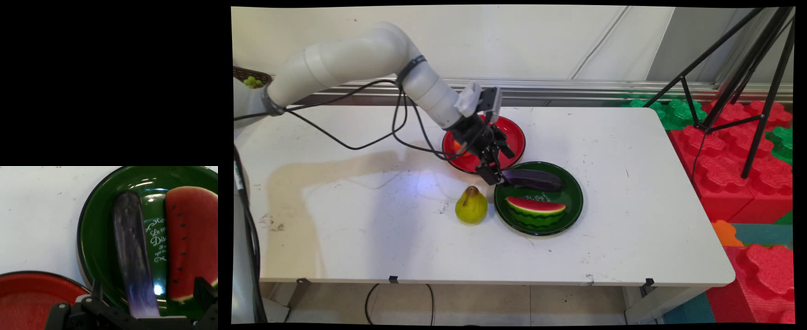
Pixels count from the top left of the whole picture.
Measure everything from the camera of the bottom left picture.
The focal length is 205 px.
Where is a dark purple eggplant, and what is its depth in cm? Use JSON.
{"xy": [131, 251], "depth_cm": 22.3}
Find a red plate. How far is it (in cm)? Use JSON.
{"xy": [30, 299], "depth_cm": 24.8}
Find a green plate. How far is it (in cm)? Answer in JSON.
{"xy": [99, 251], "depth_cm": 26.9}
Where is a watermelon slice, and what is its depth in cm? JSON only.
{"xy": [192, 240], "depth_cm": 24.7}
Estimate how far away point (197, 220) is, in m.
0.251
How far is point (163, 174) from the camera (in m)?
0.300
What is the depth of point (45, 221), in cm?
29.9
